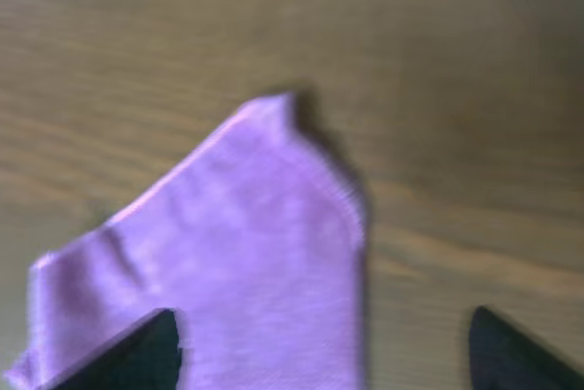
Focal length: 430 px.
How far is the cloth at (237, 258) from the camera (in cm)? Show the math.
Real size ≈ 19.3 cm
Opposite edges: (41, 257), (361, 260)
Size in pixels = √((361 - 41)² + (260 - 257)²) = 320 px
Distance from the camera = focal length × real size / size in pixels = 430 × 19.3 / 320 = 25.9 cm
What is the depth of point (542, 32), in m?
0.264
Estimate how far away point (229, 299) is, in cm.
25.0
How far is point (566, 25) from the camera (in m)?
0.264
